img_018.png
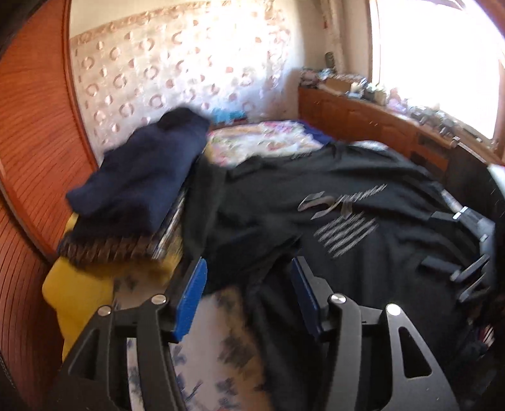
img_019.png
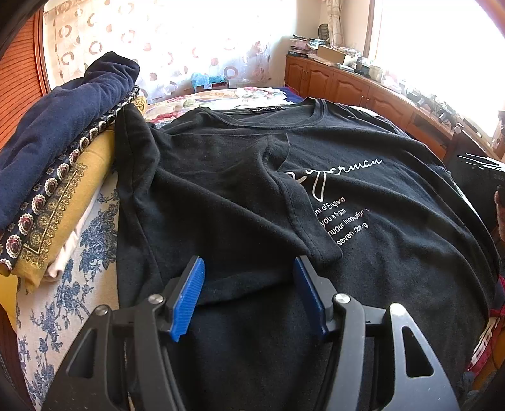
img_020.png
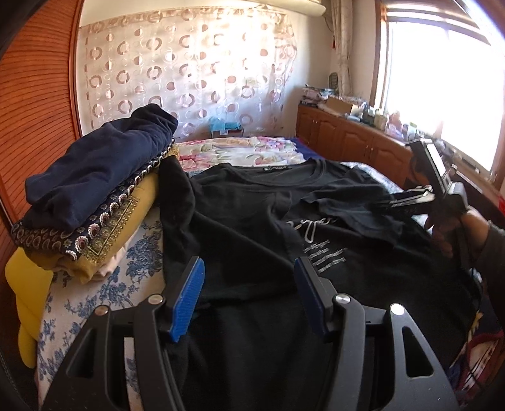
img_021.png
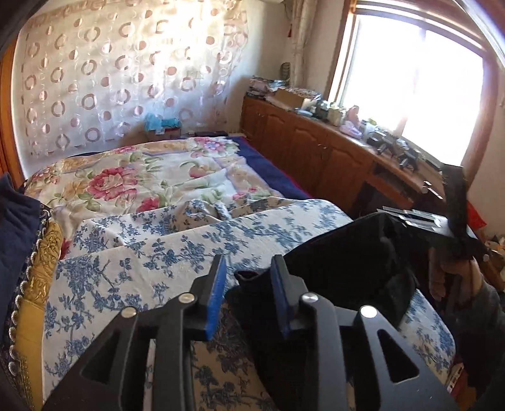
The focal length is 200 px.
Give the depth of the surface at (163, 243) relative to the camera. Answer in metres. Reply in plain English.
The surface at (163, 243) appears at a camera distance of 0.235 m.
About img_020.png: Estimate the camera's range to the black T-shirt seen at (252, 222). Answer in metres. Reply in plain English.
The estimated depth of the black T-shirt seen at (252, 222) from the camera is 0.237 m.
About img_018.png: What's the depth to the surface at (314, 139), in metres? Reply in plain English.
From the lens, the surface at (314, 139) is about 1.187 m away.
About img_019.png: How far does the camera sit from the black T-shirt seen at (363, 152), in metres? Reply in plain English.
From where the picture was taken, the black T-shirt seen at (363, 152) is about 0.227 m away.
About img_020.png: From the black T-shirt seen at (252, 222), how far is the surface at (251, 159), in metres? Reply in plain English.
The distance of the black T-shirt seen at (252, 222) from the surface at (251, 159) is about 0.910 m.
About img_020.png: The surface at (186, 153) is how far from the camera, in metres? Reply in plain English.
The range from the camera to the surface at (186, 153) is 1.133 m.
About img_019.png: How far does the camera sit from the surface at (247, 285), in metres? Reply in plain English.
The surface at (247, 285) has a depth from the camera of 0.109 m.
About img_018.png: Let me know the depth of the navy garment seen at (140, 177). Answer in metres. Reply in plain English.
Looking through the camera, the navy garment seen at (140, 177) is about 0.191 m away.
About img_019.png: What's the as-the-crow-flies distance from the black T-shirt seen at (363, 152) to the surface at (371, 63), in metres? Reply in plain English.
The black T-shirt seen at (363, 152) and the surface at (371, 63) sit about 1.768 m from each other.
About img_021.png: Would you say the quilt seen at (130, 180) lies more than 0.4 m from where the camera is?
yes
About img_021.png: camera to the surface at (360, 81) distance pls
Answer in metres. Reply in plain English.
The surface at (360, 81) sits 1.304 m from the camera.
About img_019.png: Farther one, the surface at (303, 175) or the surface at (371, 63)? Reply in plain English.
Of the surface at (303, 175) and the surface at (371, 63), the one with the larger depth is the surface at (371, 63).
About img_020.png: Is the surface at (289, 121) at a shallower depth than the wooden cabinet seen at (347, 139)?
no
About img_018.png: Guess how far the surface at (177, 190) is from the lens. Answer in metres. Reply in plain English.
Measured from the camera, the surface at (177, 190) is 0.198 m away.
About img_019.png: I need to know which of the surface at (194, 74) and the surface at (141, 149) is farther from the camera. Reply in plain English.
Between the surface at (194, 74) and the surface at (141, 149), the object deeper in the scene is the surface at (194, 74).
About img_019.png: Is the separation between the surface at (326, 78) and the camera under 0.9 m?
no
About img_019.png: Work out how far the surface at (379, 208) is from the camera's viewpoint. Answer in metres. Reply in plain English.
The distance between the lens and the surface at (379, 208) is 0.158 m.
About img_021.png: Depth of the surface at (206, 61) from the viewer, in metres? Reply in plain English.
In camera coordinates, the surface at (206, 61) has a depth of 1.414 m.
